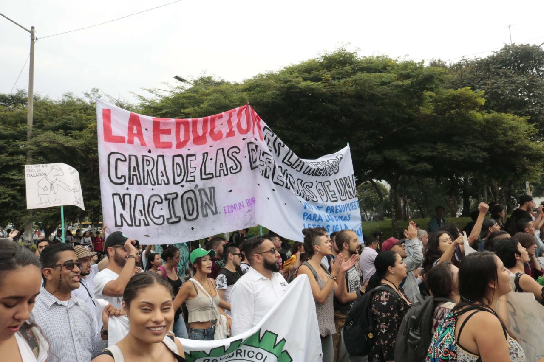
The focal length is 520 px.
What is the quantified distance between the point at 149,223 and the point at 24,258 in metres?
4.24

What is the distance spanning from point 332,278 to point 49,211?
2149cm

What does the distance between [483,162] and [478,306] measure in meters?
16.7

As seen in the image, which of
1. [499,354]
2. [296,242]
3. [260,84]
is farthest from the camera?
[260,84]

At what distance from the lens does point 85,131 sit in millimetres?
23953

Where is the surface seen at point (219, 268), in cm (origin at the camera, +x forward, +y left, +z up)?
(812, 82, -138)

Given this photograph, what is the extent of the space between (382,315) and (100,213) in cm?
2415

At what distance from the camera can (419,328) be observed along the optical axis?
13.2 ft

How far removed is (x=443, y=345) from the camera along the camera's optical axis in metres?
3.18

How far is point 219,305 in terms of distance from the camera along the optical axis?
6.11 m

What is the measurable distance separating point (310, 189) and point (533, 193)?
51327 millimetres

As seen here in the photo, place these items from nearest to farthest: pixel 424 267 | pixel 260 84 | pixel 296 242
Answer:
pixel 424 267, pixel 296 242, pixel 260 84

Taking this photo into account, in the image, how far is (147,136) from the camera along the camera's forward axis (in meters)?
6.82

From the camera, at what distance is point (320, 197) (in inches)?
342

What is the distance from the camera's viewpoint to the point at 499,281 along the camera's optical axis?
3.28 metres

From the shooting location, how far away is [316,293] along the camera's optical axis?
5.23 meters

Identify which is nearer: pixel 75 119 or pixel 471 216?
pixel 471 216

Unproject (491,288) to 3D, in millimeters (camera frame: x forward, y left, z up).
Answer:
(3293, -1403, -686)

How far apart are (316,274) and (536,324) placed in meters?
2.35

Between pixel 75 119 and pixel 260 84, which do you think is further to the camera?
pixel 75 119

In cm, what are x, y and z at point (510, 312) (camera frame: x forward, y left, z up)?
(383, -177, -98)

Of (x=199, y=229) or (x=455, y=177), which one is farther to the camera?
(x=455, y=177)

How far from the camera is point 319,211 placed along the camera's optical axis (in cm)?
850
